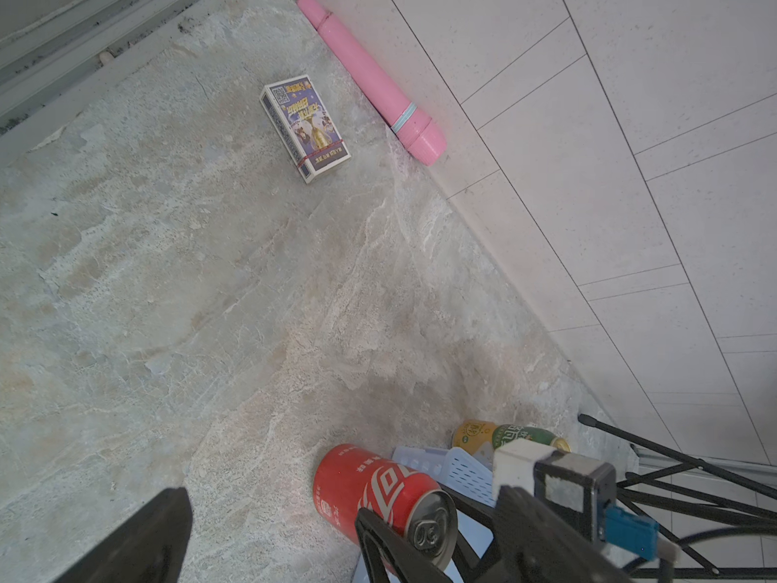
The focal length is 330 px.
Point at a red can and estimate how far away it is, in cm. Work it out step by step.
Pixel: (360, 479)
Opposite edges: (314, 478), (456, 535)
Span in pixels = √((456 - 314)² + (535 - 478)²) = 153 px
True span ≈ 11.8 cm
Depth = focal length × true span / span in pixels = 330 × 11.8 / 153 = 25.5 cm
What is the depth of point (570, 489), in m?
0.18
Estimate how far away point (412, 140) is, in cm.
41.4
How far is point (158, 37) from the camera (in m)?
0.28
